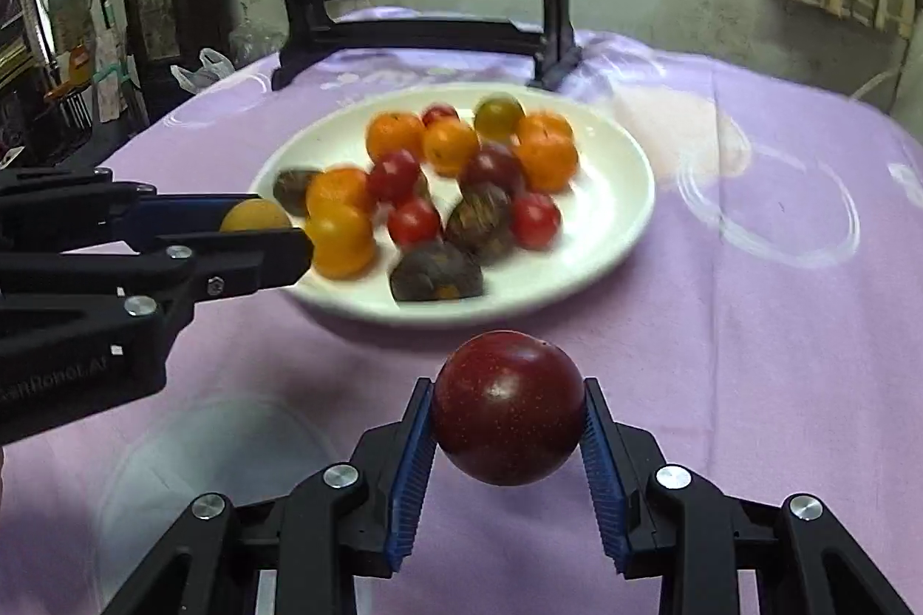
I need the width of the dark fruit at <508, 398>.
1.4 inches.
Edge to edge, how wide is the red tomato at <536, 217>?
1.0 inches.
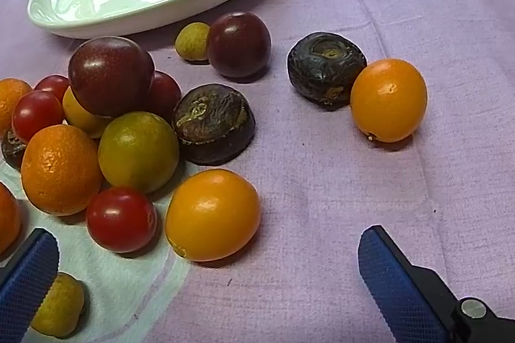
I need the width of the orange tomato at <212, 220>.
1.4 inches.
